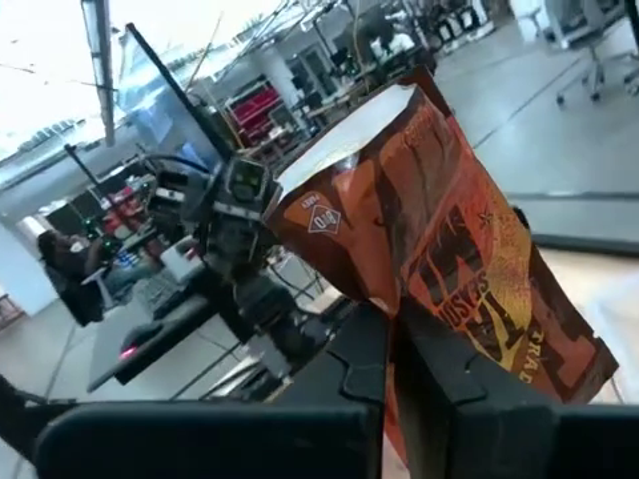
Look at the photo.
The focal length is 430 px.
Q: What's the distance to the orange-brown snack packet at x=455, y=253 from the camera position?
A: I'd say 11.5 centimeters.
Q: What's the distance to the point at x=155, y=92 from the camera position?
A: I'd say 109.2 centimeters.
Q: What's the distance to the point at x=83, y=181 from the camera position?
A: I'd say 471.4 centimeters.
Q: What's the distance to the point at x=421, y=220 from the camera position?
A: I'd say 10.8 centimeters.
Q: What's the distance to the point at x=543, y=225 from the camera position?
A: I'd say 238.4 centimeters.
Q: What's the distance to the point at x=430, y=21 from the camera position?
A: I'd say 528.3 centimeters.
